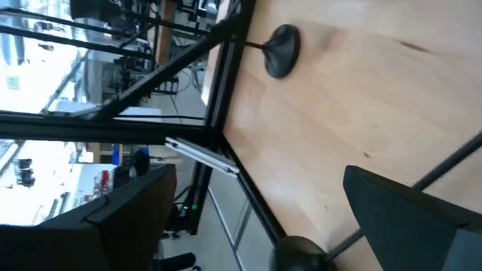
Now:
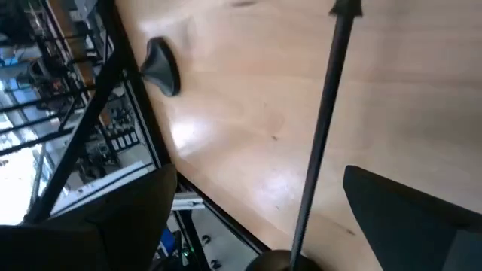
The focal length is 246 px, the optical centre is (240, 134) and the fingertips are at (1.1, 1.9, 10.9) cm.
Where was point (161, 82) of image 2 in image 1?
[277, 62]
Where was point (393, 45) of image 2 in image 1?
out of view
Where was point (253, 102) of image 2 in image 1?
[363, 119]
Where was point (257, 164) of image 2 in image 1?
[329, 167]
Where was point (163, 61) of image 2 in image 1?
[291, 47]
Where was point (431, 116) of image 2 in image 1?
out of view
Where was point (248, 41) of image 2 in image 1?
[395, 74]
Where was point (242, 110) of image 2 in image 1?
[347, 121]
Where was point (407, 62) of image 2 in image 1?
out of view
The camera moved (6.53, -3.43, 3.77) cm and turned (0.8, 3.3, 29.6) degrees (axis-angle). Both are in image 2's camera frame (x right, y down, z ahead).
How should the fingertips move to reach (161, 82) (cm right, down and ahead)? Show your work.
In image 1: (277, 62)
Lens distortion: small
Without the rotation = (277, 62) rotated by (-0.8, -3.3, -29.6) degrees = (224, 61)
Shift in x = 224 - 161 = 63 px
Pixels from centre = 224 - 240 = -16 px
Depth = (focal length * move right - pixels from centre * move ahead) / shift = (246 * 6.53 - (-16) * 3.77) / 63 = (1606.38 - (-60.32)) / 63 = 1666.7 / 63 = 26.5 cm
Right of the camera = (x - centre x) * depth / focal length = (161 - 240) * 26.5 / 246 = -8.5 cm
Down from the camera = (y - centre y) * depth / focal length = (82 - 134) * 26.5 / 246 = -5.6 cm
Offset = (right, down, depth) - fingertips = (-8.5, -5.6, 26.5) - (1.1, 1.9, 10.9) = (-9.6, -7.5, 15.6) cm
Would the fingertips close on that exact spot? no
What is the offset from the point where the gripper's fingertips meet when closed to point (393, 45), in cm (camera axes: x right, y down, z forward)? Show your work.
In image 1: out of view, so can't triangulate
Depth by eye: about 9.2 cm
Right of the camera = (x - centre x) * depth / focal length = (393 - 240) * 9.2 / 246 = 5.7 cm
Down from the camera = (y - centre y) * depth / focal length = (45 - 134) * 9.2 / 246 = -3.3 cm
Offset = (right, down, depth) - fingertips = (5.7, -3.3, 9.2) - (1.1, 1.9, 10.9) = (4.6, -5.2, -1.7) cm
Would the fingertips close on that exact spot? no
